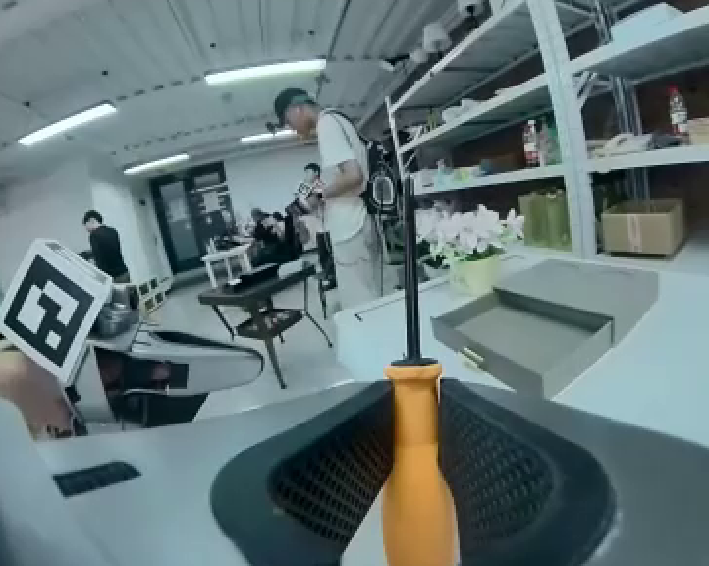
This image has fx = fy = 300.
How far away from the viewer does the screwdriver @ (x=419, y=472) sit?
The depth is 10.7 cm.
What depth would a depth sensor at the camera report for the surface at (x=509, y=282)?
It's about 50.6 cm away.
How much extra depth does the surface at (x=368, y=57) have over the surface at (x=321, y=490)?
322.1 cm more distance.
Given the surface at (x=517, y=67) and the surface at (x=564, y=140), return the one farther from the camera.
It's the surface at (x=517, y=67).
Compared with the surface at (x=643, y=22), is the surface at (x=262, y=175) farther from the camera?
Yes
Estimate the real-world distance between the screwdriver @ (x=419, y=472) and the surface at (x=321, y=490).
Best guess: 4.7 cm.
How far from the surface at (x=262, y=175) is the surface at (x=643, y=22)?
I'd say 572.6 cm.
